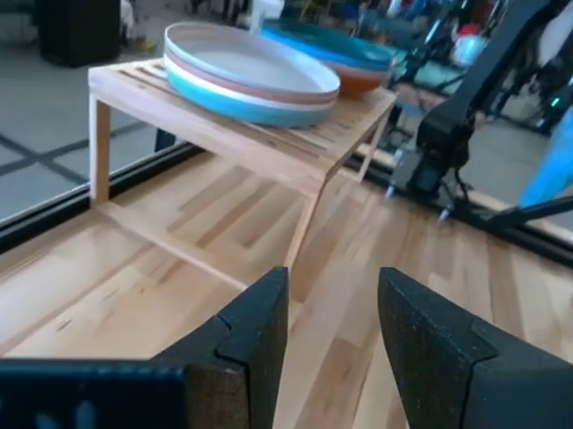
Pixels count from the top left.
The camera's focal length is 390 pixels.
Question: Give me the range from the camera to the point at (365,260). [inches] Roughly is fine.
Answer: 21 inches

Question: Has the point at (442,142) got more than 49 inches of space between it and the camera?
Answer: no

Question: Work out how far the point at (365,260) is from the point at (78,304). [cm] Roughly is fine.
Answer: 35 centimetres

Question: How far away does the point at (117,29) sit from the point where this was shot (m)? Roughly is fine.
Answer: 3.16 metres

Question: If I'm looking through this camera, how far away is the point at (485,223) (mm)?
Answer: 697 millimetres

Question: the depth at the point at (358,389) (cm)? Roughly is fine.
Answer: 35 centimetres

